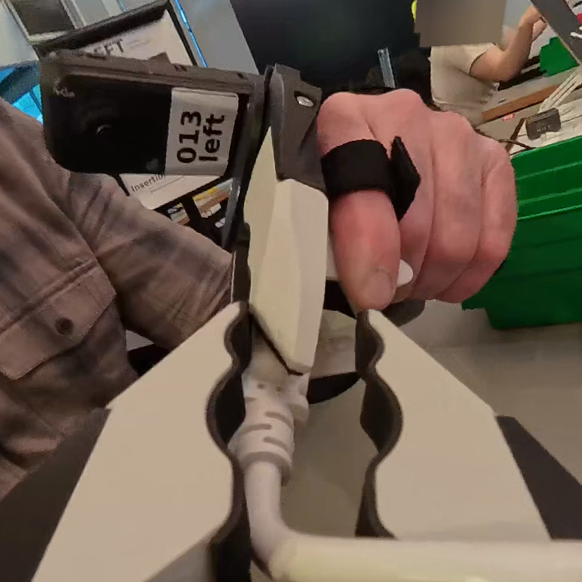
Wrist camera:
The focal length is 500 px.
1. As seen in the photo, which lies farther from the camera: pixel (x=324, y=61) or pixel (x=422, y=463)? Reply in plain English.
Of pixel (x=324, y=61) and pixel (x=422, y=463), the one with the larger depth is pixel (x=324, y=61).
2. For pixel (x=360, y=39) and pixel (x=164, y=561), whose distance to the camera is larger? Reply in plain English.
Of pixel (x=360, y=39) and pixel (x=164, y=561), the more remote from the camera is pixel (x=360, y=39).
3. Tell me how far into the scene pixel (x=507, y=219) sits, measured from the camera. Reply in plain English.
Pixel (x=507, y=219) sits 8.0 inches from the camera.
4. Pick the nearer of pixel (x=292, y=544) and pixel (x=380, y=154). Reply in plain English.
Of pixel (x=292, y=544) and pixel (x=380, y=154), nearest the camera position is pixel (x=292, y=544).
